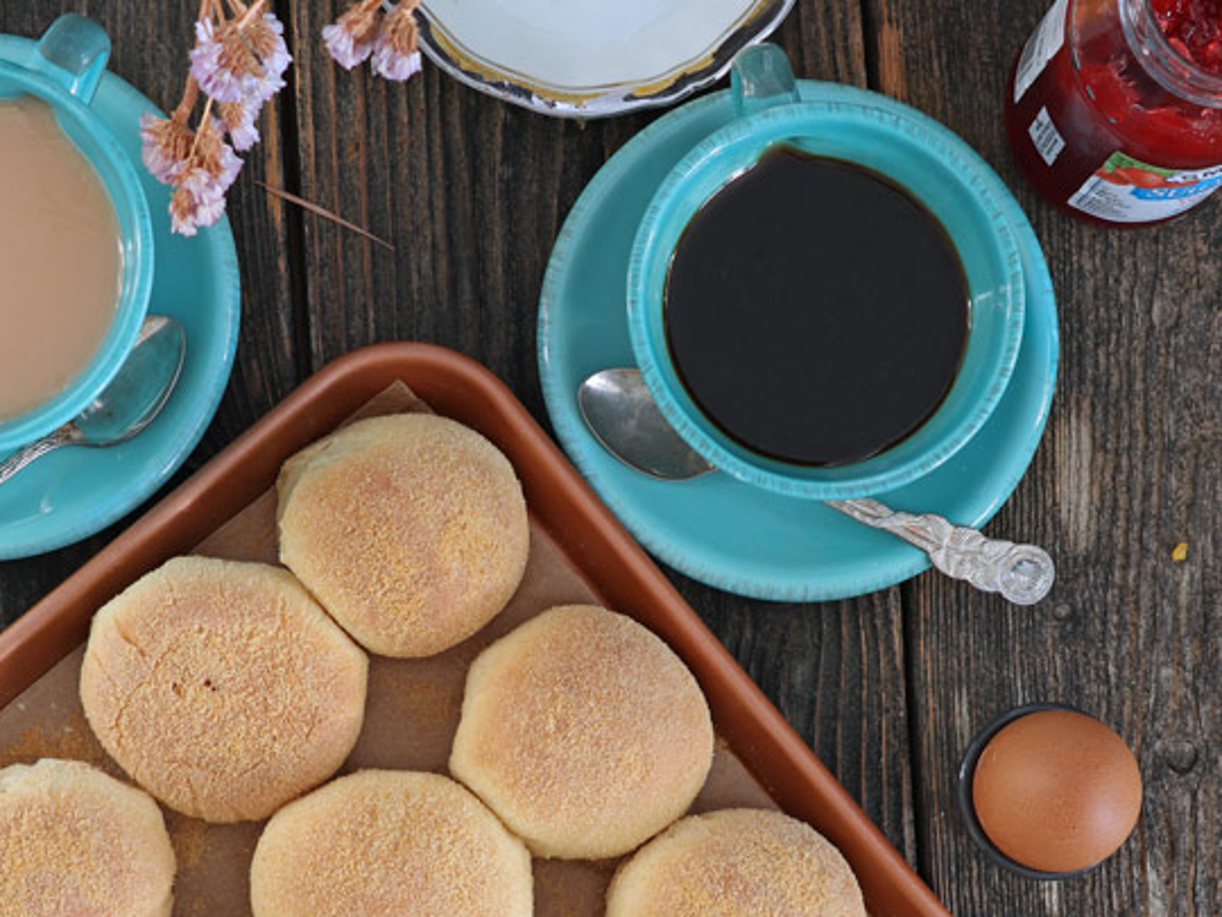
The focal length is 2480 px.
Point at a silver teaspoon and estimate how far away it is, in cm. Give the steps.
Position in the image: (928, 533)
Edges: (580, 401), (1051, 587)
Apparent size = sqrt((1051 - 580)**2 + (587 - 401)**2) = 506 px
Real size ~ 14.2 cm
Distance = focal length * real size / apparent size = 2480 * 14.2 / 506 = 69.6 cm
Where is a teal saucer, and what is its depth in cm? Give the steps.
Position in the image: (725, 503)
Edges: (548, 272), (974, 526)
Apparent size = sqrt((974 - 548)**2 + (526 - 272)**2) = 496 px
Real size ~ 14.0 cm
Distance = focal length * real size / apparent size = 2480 * 14.0 / 496 = 70.0 cm
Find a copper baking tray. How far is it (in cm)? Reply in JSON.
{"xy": [777, 775], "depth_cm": 70.5}
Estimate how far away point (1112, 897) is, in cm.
74.5
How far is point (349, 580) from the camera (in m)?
0.68
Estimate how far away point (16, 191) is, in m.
0.67
